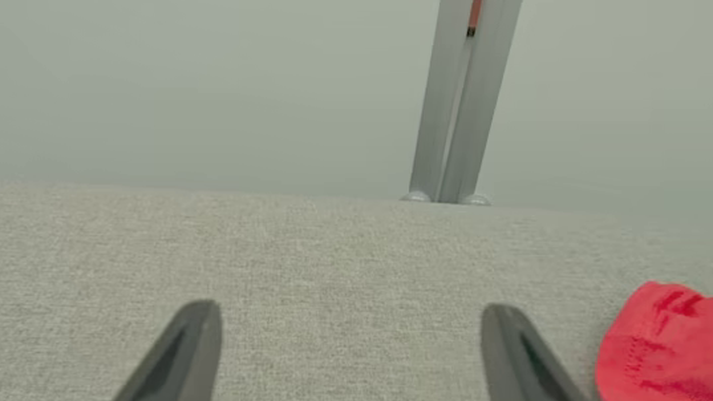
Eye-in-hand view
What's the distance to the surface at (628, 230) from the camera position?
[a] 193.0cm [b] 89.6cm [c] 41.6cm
c
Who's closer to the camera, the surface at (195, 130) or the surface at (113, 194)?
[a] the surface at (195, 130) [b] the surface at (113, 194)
b
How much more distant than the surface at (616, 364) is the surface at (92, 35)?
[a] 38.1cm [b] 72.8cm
a
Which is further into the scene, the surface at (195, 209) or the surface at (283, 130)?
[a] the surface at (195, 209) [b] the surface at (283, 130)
b
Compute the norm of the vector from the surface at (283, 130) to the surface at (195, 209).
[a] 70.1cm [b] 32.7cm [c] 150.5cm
b
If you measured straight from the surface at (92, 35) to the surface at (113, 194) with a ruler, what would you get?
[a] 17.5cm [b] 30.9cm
b
